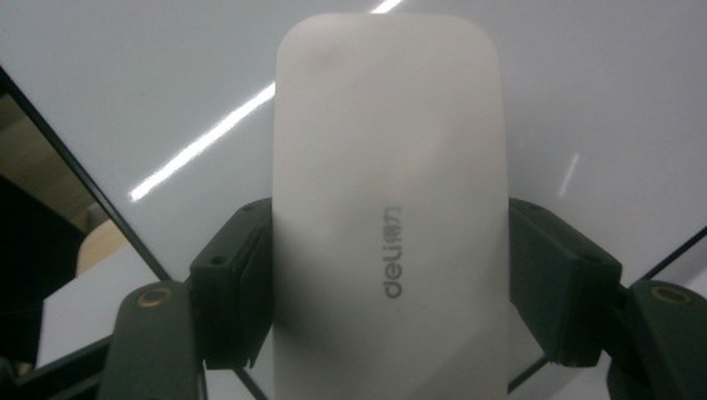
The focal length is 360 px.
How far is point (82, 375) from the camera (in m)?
0.06
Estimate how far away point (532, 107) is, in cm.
13.1
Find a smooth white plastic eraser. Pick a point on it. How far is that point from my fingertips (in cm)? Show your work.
Where the fingertips would meet: at (384, 224), depth ~ 11.4 cm
Smooth white plastic eraser: at (391, 187), depth ~ 9.3 cm
Ahead = object depth - fingertip depth = 9.3 - 11.4 = -2.1 cm
Right of the fingertips ~ 0.0 cm
Down from the fingertips ~ -1.1 cm
Straight-line distance = sqrt(ahead**2 + right**2 + down**2) = sqrt((-2.1)**2 + 0.0**2 + (-1.1)**2) = 2.4 cm
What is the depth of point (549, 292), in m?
0.07
